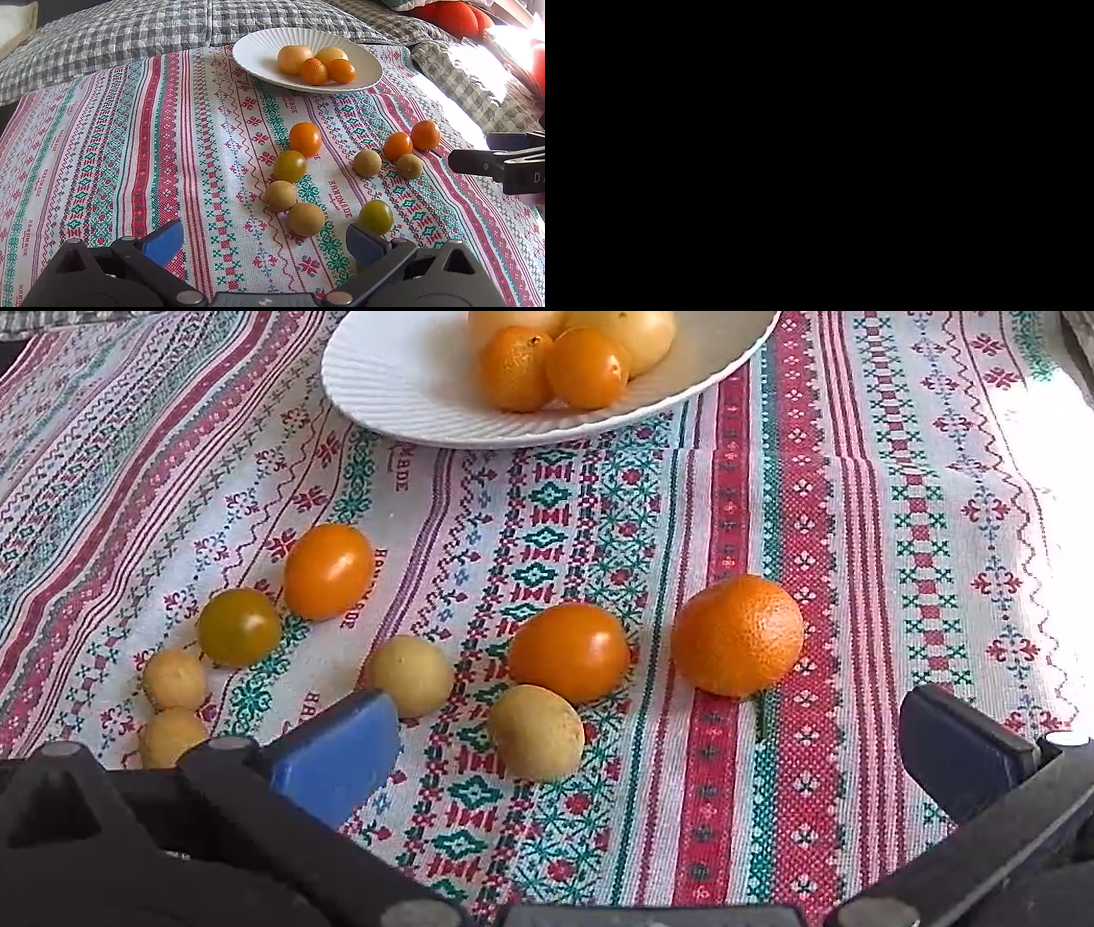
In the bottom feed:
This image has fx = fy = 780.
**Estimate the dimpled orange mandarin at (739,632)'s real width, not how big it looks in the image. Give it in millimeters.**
40 millimeters.

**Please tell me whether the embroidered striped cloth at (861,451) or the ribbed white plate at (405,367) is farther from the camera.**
The ribbed white plate.

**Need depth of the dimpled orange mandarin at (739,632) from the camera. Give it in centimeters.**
21.1 centimeters.

